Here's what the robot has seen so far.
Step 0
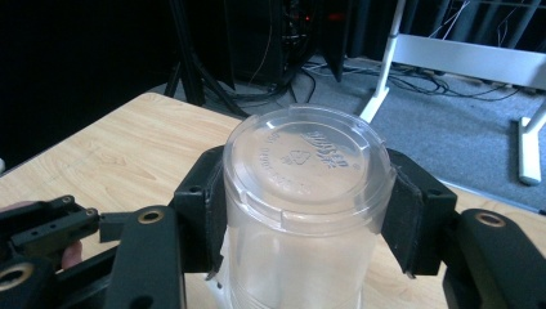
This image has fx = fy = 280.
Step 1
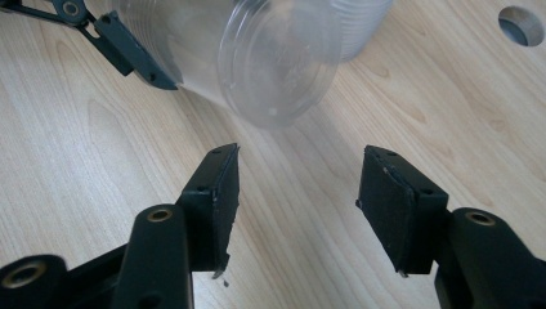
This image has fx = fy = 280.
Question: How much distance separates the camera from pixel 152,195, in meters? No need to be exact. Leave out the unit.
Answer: 0.19

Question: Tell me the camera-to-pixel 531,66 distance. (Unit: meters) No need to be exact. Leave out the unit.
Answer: 0.27

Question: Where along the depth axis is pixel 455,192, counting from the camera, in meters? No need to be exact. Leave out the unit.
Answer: 0.22

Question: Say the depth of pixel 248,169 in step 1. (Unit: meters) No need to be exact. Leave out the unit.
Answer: 0.21

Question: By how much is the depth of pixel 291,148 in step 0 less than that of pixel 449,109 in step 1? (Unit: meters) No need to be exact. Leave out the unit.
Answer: 0.16

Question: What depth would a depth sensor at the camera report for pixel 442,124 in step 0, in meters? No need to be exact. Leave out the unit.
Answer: 1.51

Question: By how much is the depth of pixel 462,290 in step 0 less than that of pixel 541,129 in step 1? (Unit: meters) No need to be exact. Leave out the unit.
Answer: 0.19

